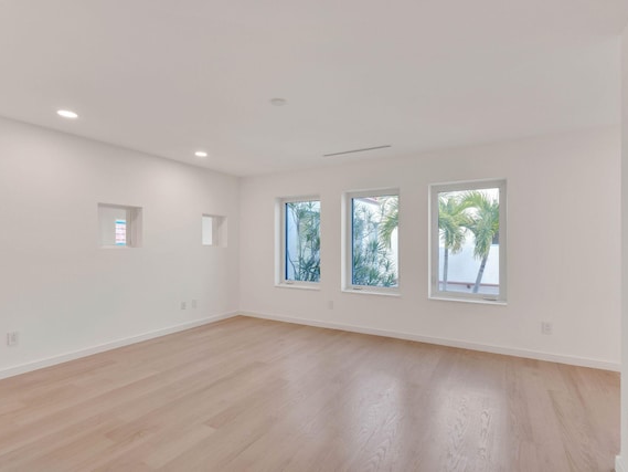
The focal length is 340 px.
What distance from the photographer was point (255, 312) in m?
5.75

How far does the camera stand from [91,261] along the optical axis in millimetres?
3786

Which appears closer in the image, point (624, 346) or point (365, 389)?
point (624, 346)

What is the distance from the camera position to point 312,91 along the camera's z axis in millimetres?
2608

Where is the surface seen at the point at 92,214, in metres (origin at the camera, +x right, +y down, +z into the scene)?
(-2.50, -0.24, 3.78)

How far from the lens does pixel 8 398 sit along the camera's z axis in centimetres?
269

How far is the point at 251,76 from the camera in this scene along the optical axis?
7.79ft

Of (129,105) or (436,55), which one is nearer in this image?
(436,55)

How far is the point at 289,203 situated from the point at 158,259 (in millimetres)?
2239

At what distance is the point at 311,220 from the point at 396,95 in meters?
3.01

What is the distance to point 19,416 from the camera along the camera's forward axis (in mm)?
2421

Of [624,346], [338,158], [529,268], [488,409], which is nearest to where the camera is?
[624,346]

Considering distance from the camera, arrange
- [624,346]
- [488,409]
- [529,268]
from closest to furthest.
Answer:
[624,346]
[488,409]
[529,268]

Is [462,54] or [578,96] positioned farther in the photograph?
[578,96]

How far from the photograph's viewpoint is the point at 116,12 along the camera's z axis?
169cm

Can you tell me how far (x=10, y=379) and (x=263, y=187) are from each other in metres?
3.90

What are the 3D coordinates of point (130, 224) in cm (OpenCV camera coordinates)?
(-239, -14, 439)

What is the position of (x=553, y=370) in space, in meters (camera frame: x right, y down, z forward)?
(2.35, 1.32, 3.40)

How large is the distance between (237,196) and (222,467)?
14.8 feet

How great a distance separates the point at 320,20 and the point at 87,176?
10.7 ft

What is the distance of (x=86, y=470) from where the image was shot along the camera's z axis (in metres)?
1.86

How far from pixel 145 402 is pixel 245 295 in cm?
322

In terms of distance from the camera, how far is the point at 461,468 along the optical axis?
1928mm
